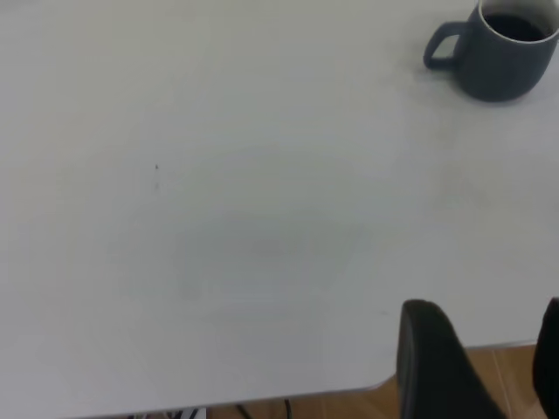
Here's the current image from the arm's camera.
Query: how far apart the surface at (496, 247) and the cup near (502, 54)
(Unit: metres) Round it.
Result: About 0.19 m.
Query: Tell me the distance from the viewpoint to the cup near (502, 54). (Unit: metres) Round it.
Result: About 0.52 m.
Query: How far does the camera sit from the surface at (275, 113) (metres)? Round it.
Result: About 0.57 m.
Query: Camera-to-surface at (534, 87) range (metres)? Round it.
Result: About 0.58 m.
